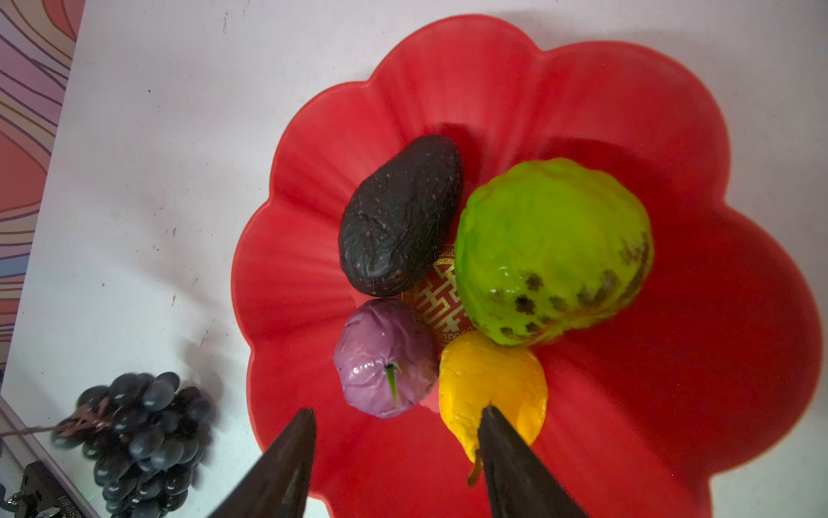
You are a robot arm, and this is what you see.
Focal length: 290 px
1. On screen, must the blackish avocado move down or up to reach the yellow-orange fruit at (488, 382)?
down
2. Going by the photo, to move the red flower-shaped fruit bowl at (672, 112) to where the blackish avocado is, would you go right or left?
left
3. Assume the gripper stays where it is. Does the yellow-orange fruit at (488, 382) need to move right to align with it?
nope
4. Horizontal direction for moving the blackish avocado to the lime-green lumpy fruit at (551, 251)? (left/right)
right
